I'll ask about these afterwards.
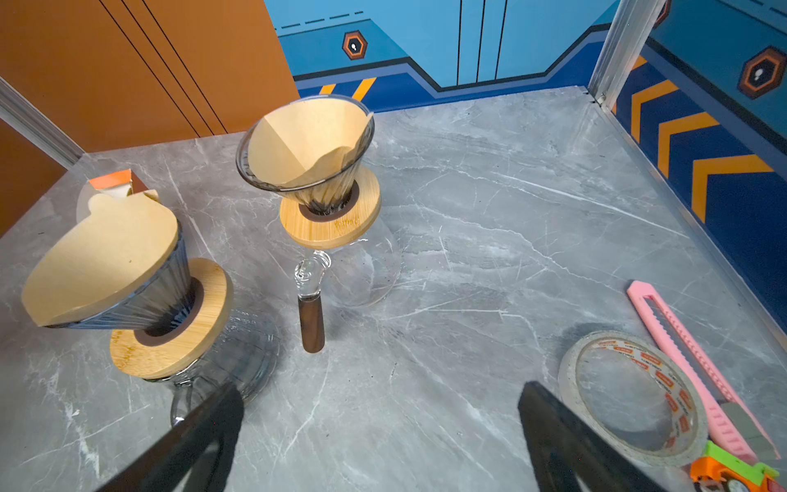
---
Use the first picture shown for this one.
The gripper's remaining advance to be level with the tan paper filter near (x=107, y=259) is 13.0 cm.
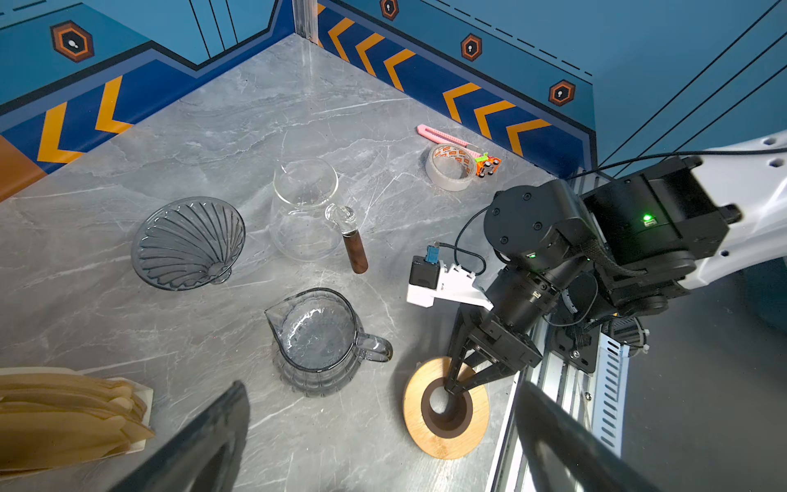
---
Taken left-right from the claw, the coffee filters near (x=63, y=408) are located 26.8 cm left.
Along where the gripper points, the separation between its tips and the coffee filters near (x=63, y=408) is 9.0 cm.
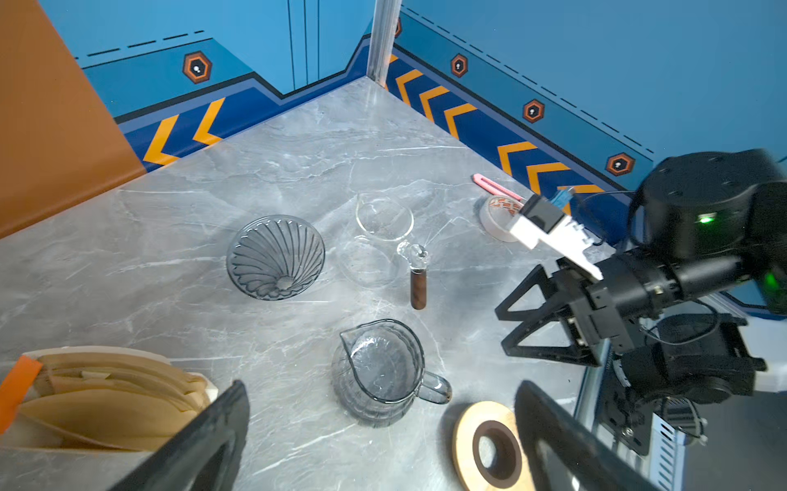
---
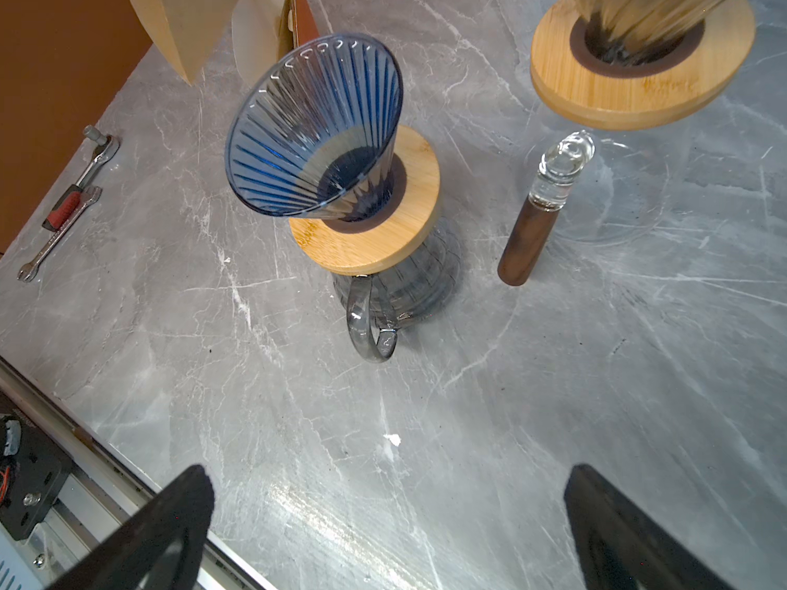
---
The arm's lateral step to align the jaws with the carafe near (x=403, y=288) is 1.0 cm right.
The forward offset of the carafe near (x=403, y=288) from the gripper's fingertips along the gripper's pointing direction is 15.6 cm.
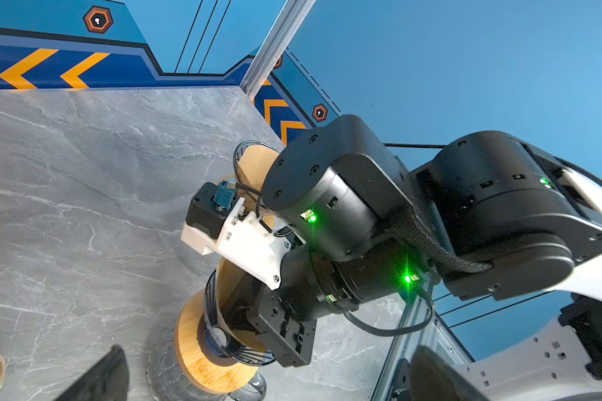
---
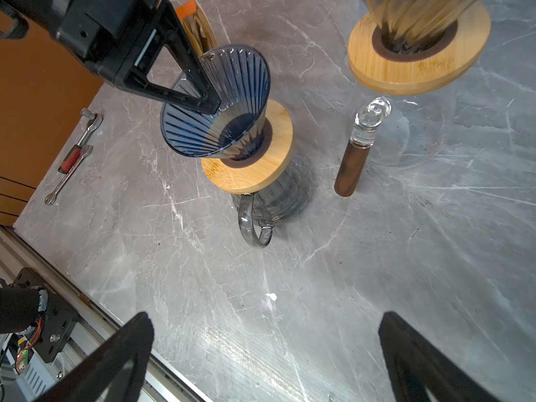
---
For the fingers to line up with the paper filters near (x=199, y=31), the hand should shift 10.7 cm left.
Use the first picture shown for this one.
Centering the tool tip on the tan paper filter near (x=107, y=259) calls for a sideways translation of 21.8 cm left.
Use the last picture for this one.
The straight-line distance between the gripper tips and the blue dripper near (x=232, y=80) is 18.8 cm.
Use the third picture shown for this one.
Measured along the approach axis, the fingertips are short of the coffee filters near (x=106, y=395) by 8.7 cm.
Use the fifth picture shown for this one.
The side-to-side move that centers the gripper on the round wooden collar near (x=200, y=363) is 6.5 cm left.
